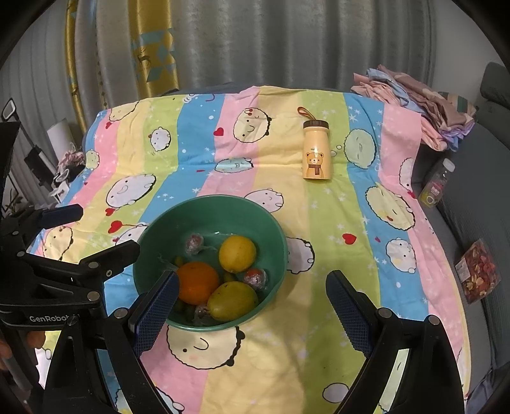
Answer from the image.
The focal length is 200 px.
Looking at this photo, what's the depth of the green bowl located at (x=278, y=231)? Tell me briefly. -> I'd say 9.9 in.
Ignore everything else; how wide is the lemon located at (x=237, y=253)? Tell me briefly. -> Something like 2.1 in.
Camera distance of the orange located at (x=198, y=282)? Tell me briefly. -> I'd estimate 9.1 in.
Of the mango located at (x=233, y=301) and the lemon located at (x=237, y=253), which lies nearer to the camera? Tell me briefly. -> The mango is nearer.
